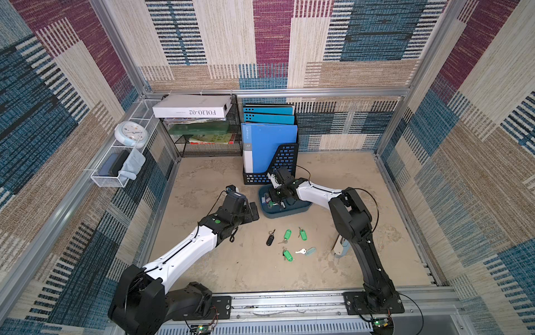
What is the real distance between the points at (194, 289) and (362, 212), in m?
0.554
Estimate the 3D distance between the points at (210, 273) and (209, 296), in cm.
16.6
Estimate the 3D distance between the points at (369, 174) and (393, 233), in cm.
33.1
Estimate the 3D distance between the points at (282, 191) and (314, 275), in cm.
35.3
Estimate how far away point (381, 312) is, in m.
0.733
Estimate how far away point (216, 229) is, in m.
0.576
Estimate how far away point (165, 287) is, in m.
0.410
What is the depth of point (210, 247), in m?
0.563
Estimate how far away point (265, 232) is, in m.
0.945
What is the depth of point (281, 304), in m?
0.767
